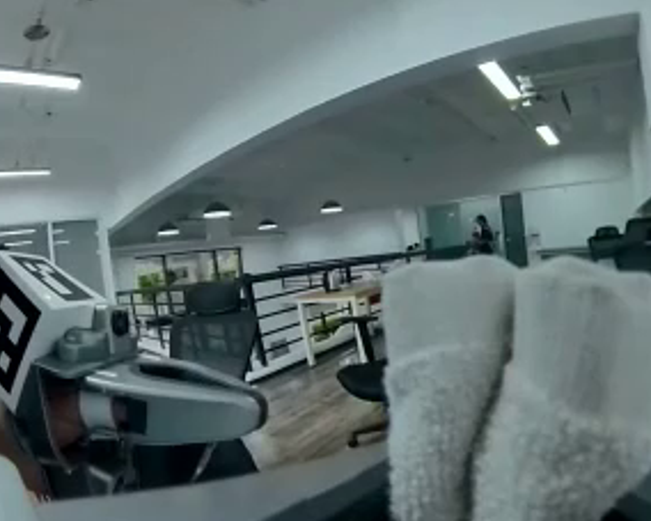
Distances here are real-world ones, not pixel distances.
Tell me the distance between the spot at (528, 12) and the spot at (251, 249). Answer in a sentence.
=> The real-world distance between the spot at (528, 12) and the spot at (251, 249) is approximately 22.6 ft.
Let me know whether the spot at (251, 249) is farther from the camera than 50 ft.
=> no
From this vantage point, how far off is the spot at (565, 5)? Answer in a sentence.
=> The spot at (565, 5) appears at a camera distance of 3.9 ft.
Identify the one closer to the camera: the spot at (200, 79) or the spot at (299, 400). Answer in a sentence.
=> For the spot at (200, 79) versus the spot at (299, 400), closer to the camera is the spot at (299, 400).
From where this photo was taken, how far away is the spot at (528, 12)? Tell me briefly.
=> The depth of the spot at (528, 12) is 4.4 ft.
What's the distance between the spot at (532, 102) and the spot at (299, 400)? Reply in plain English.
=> Straight-line distance, the spot at (532, 102) to the spot at (299, 400): 13.7 ft.
